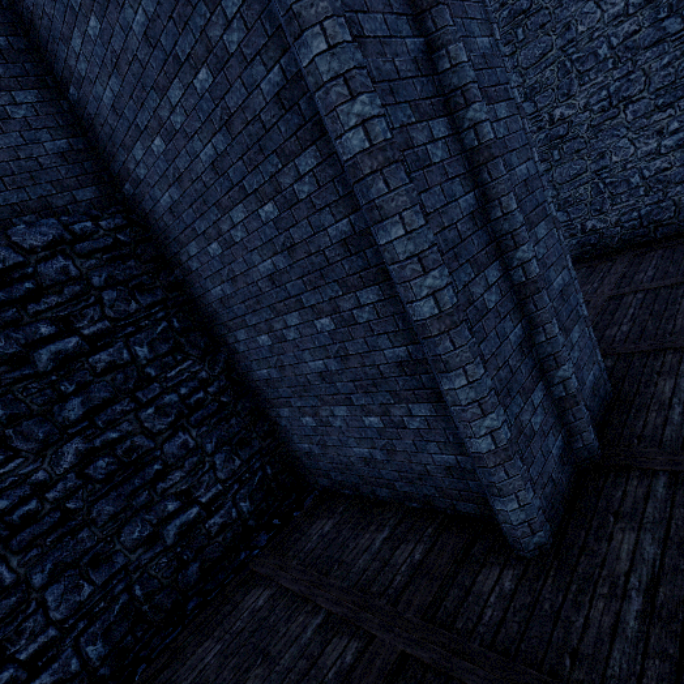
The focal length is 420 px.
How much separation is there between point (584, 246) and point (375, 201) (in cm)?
1242

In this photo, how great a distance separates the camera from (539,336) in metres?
4.72

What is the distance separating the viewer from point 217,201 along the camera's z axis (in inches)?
220

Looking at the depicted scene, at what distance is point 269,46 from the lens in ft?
13.0

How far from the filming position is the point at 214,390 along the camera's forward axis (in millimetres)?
7223

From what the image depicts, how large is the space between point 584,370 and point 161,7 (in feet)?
21.8

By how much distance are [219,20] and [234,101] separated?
67cm

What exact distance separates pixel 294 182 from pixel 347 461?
13.8 feet

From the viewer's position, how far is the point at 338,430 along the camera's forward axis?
6.32 metres

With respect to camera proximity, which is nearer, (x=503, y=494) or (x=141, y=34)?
(x=503, y=494)

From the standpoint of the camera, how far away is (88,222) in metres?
6.62

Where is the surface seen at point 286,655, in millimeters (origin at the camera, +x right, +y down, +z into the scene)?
(-619, 3546, 4623)

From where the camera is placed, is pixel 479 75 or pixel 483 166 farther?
pixel 479 75

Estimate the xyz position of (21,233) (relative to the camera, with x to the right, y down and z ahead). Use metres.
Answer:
(-4.45, -1.51, 6.03)

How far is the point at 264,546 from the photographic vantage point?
683 centimetres

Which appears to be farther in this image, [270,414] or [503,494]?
[270,414]

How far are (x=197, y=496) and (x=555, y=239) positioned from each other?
255 inches

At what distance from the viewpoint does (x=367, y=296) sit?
4.64m

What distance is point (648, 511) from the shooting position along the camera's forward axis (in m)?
4.22

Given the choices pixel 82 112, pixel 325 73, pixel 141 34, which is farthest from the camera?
pixel 82 112

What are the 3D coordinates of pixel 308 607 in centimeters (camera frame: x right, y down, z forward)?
(-41, 332, 513)

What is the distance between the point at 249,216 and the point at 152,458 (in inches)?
152

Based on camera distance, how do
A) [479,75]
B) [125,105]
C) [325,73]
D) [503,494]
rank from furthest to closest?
[125,105] > [479,75] > [503,494] > [325,73]
